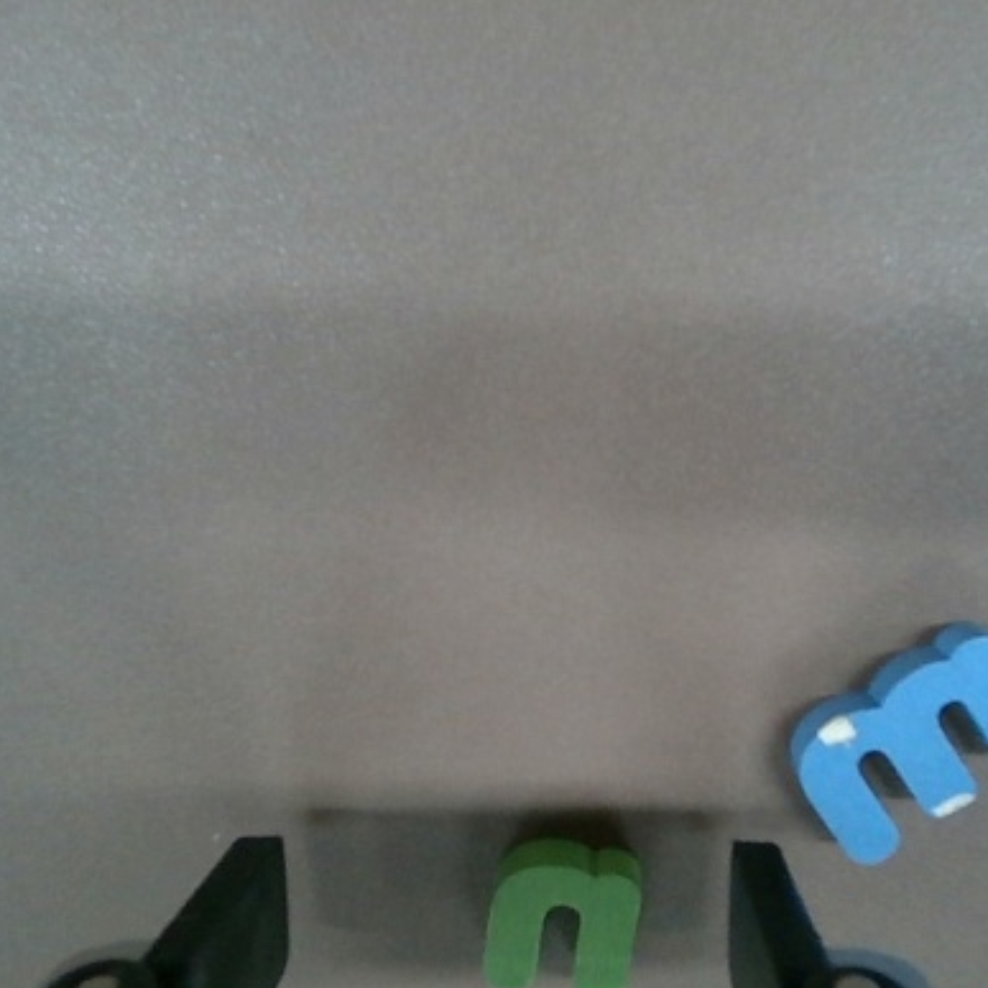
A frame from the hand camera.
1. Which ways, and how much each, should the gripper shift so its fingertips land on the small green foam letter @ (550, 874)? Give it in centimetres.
right by 0.8 centimetres; up by 1.2 centimetres; back by 1.0 centimetres
